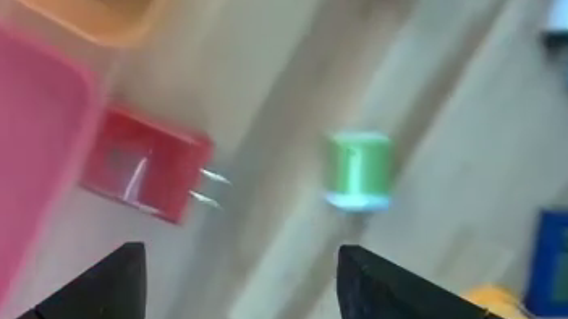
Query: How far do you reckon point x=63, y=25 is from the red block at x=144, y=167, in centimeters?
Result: 8.3
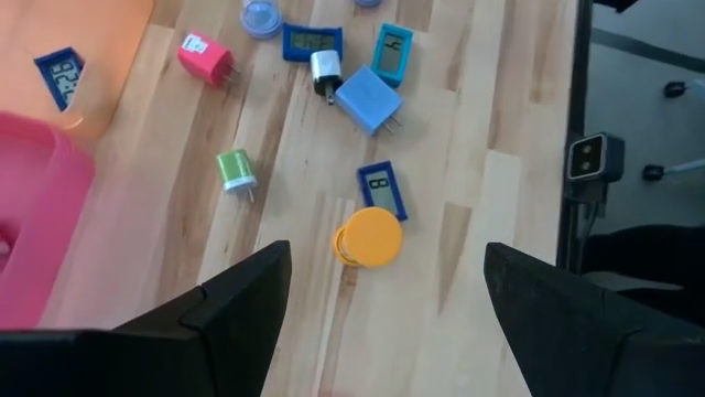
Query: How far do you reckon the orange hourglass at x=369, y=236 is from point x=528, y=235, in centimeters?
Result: 21.7
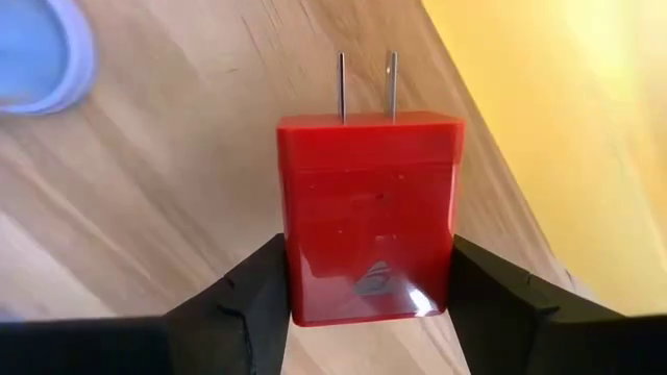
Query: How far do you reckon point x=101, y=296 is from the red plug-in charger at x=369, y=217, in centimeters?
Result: 12.3
